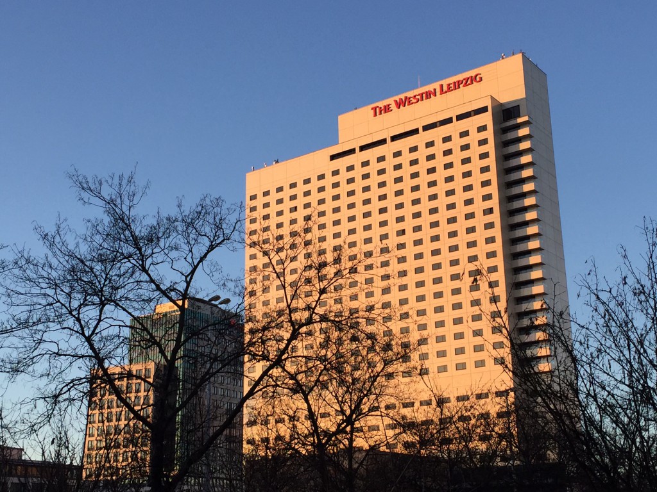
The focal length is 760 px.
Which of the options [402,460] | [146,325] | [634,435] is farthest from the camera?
[402,460]

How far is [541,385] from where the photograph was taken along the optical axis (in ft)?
32.4

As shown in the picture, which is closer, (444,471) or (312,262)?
(312,262)

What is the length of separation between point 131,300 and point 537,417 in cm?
1275

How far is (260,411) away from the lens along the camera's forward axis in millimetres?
25438

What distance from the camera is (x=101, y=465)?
82.8 ft

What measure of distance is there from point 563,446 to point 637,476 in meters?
1.33

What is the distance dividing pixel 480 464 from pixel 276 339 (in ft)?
50.8

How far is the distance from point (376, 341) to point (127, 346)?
7.32m

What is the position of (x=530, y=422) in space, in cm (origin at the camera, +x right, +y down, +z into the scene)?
(1031, 900, 3866)

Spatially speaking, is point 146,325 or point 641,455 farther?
point 146,325

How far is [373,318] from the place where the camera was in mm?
22547

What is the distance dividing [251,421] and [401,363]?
7.47 meters

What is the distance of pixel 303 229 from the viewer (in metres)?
25.0

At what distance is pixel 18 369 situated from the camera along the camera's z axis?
66.4 feet

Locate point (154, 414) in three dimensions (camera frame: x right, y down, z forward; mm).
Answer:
(-5140, 5007, 22484)

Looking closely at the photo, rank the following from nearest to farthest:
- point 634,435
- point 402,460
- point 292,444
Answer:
point 634,435, point 292,444, point 402,460

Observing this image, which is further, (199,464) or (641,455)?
(199,464)

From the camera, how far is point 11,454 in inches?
1404

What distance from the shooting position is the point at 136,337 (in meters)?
22.2

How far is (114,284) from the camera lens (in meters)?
21.9

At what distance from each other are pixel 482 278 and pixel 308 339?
50.1 feet

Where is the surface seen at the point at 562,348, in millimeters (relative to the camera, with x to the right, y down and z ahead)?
(3543, 1560, 11500)
